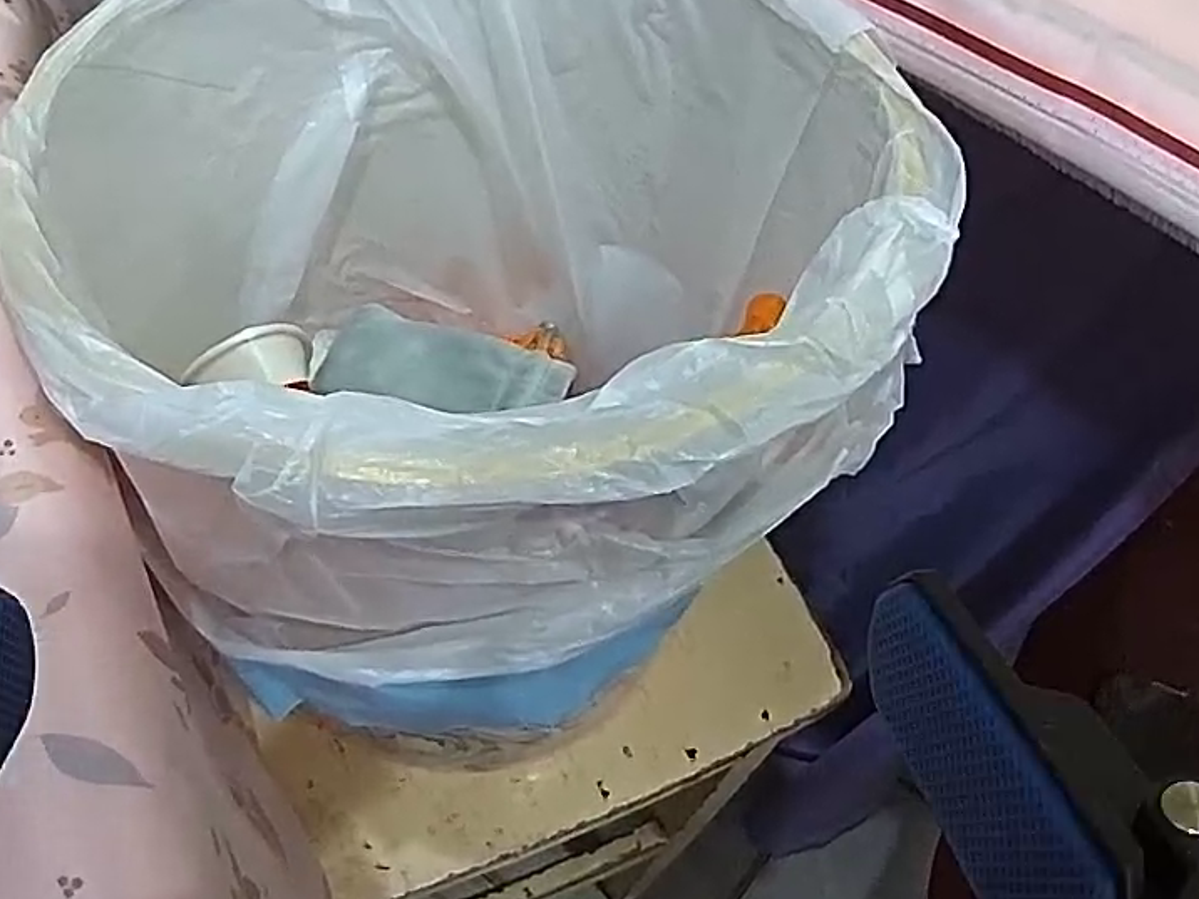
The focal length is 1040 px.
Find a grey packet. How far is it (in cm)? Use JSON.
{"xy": [441, 360], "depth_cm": 40.3}
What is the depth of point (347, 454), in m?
0.183
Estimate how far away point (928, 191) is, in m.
0.234
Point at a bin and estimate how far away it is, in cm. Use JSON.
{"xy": [474, 250], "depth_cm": 44.9}
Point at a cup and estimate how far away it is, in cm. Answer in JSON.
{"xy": [255, 355], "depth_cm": 30.5}
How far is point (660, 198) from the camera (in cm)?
39.3
